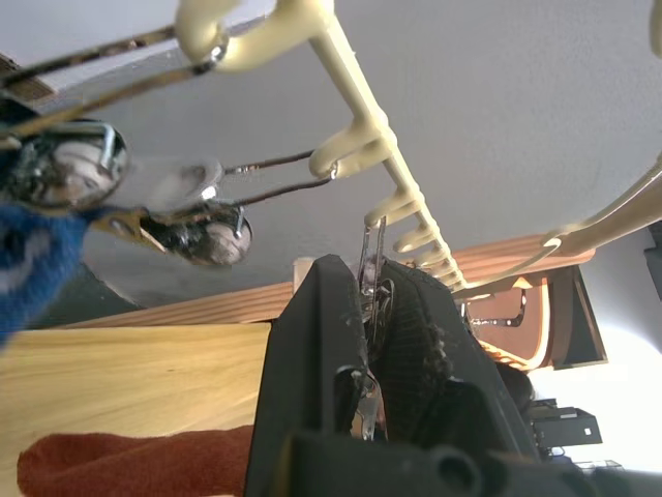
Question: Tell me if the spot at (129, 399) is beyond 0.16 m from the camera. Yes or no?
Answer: Yes

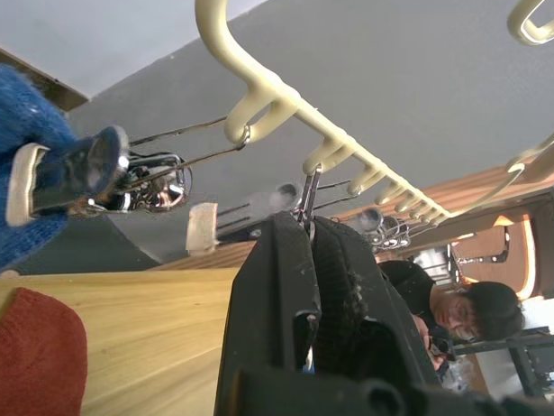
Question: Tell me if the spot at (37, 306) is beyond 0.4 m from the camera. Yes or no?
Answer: No

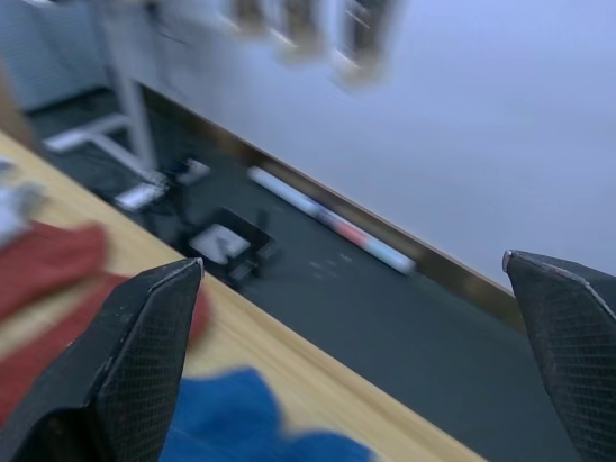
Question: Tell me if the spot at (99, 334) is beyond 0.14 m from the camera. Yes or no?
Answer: No

